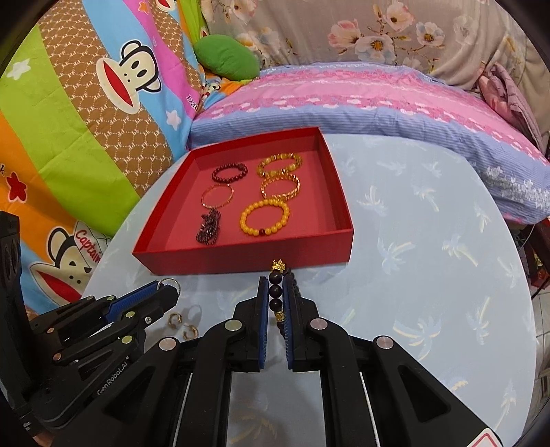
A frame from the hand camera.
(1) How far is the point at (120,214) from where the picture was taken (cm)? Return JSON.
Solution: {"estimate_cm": 34.7}
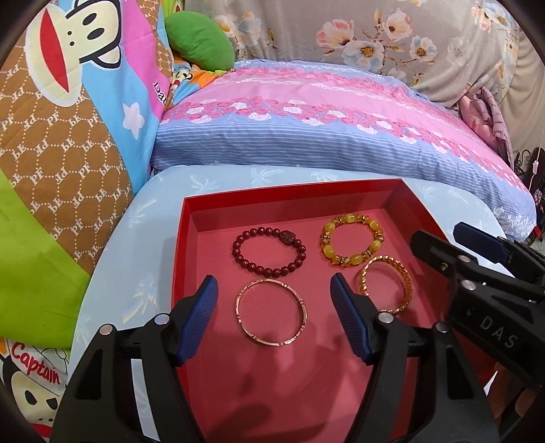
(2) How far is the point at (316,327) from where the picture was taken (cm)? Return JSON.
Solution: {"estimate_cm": 15.2}
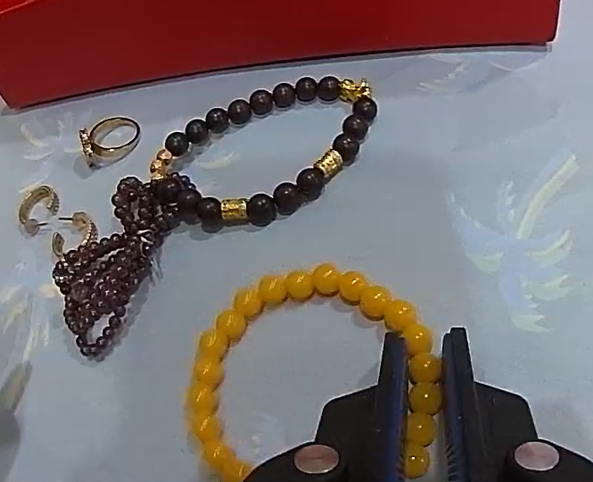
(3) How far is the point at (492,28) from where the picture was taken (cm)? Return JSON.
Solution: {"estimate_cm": 16.6}
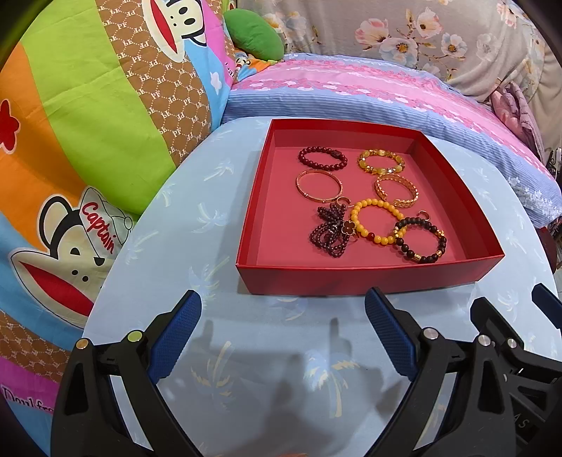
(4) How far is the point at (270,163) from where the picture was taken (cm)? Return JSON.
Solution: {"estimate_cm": 27.7}
